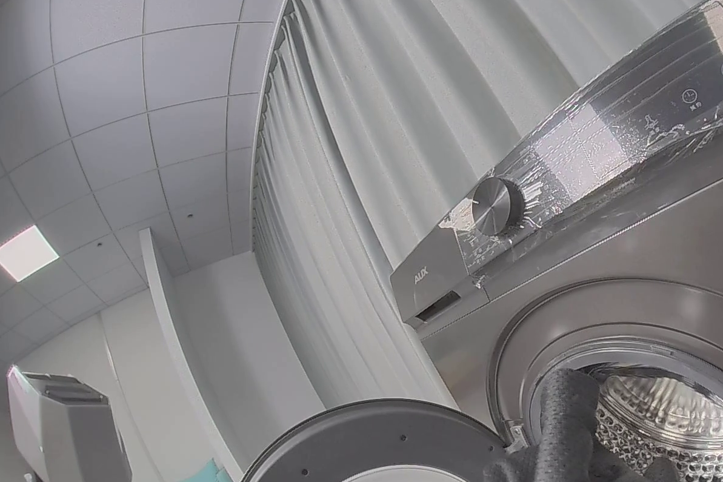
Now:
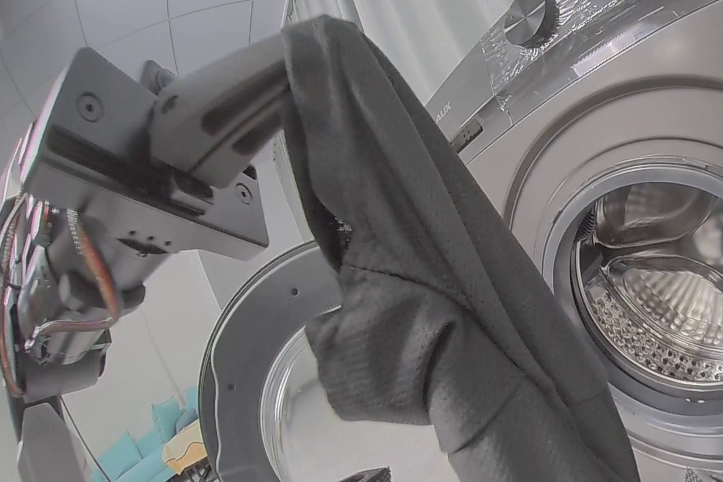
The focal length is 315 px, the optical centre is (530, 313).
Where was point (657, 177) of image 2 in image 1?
[623, 358]
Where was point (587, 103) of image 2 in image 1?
[555, 291]
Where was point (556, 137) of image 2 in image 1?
[529, 315]
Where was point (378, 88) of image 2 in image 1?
moved
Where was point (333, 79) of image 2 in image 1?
moved
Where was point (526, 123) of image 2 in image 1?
[500, 301]
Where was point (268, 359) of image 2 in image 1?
out of view
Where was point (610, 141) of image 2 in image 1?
[580, 323]
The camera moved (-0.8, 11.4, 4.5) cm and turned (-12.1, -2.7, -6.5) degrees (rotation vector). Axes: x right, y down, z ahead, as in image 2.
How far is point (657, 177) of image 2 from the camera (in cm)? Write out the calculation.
Match in image 1: (623, 358)
Lens distortion: too large to triangulate
Depth by eye ≈ 26.1 cm
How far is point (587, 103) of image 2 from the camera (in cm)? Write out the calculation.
Match in image 1: (555, 291)
Lens distortion: too large to triangulate
Depth by eye ≈ 26.5 cm
